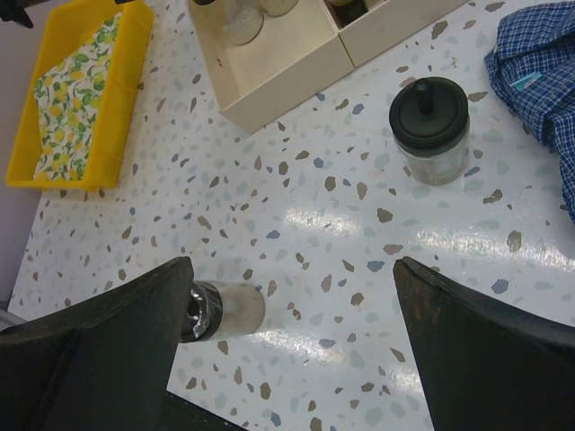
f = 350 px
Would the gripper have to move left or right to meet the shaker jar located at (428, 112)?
Hmm, right.

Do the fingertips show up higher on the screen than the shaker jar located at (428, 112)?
No.

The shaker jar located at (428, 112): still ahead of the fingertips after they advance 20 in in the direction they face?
no

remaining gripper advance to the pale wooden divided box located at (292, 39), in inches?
Something like 17 in.

